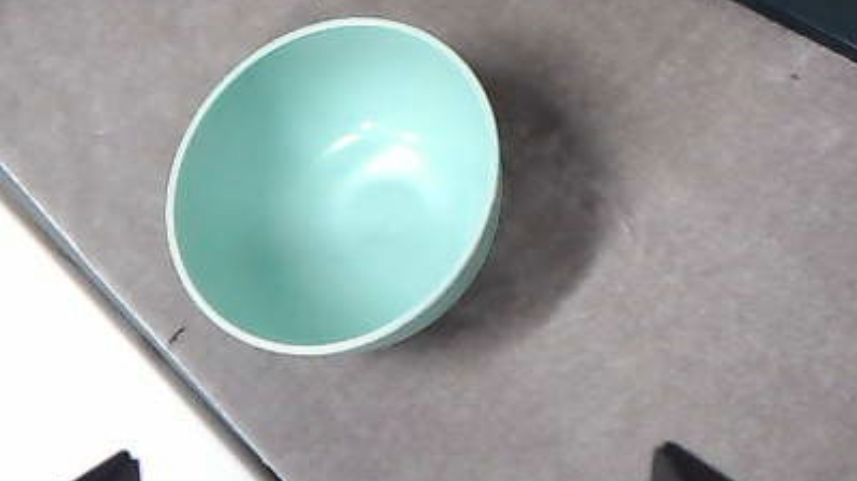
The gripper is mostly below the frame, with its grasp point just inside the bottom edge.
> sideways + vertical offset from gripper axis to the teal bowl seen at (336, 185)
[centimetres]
Left 2.3 cm, down 4.3 cm.
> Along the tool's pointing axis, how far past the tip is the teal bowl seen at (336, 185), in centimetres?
About 25.7 cm.
